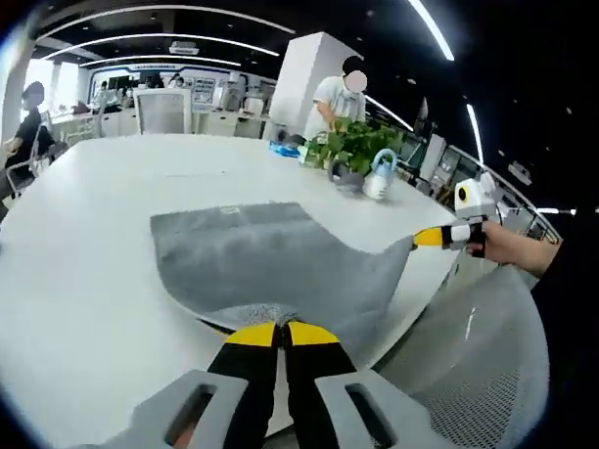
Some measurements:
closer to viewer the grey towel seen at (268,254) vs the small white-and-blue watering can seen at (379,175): the grey towel
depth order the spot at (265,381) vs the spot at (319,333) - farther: the spot at (319,333)
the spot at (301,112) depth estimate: 309.5 centimeters
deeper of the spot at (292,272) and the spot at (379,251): the spot at (379,251)
